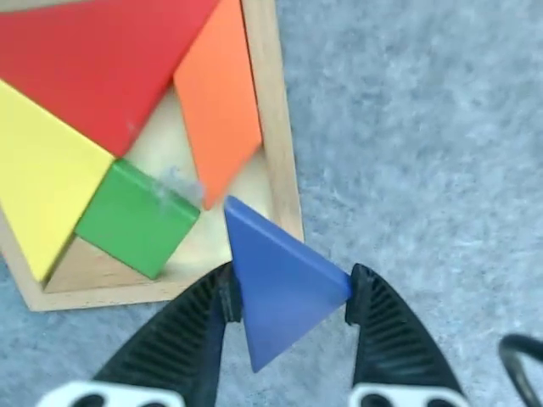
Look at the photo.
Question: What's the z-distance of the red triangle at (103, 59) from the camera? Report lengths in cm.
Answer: 12.3 centimeters.

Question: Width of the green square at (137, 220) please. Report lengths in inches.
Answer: 1.4 inches.

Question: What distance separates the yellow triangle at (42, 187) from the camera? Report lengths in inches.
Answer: 5.5 inches.

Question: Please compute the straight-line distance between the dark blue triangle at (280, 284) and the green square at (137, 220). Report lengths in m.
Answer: 0.065 meters.

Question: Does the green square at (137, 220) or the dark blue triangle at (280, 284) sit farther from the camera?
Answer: The green square.

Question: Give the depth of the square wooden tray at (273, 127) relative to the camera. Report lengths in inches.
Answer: 5.2 inches.

